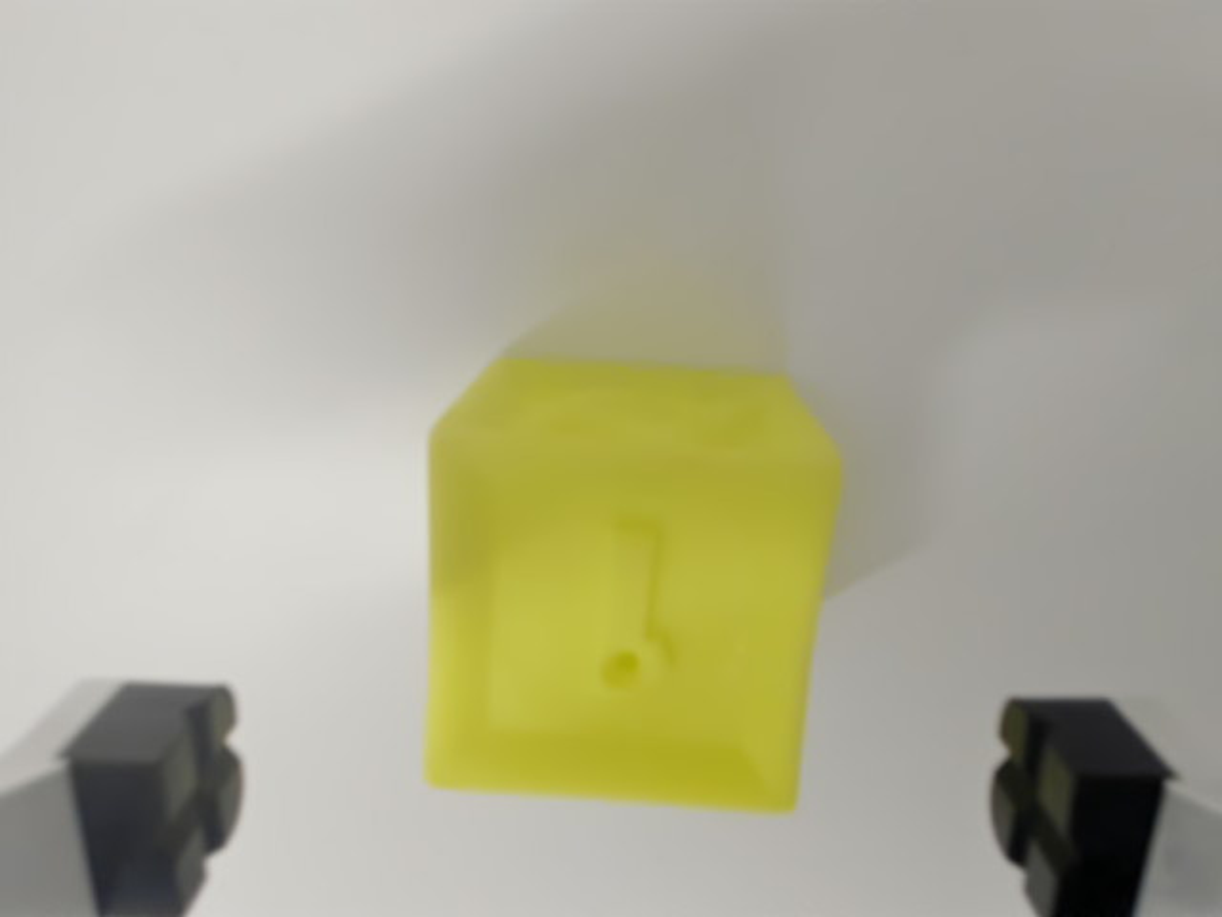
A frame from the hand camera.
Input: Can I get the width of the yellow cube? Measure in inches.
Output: 2.1 inches.
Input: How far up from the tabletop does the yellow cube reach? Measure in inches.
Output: 2.1 inches.
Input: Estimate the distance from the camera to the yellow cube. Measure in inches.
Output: 5.2 inches.
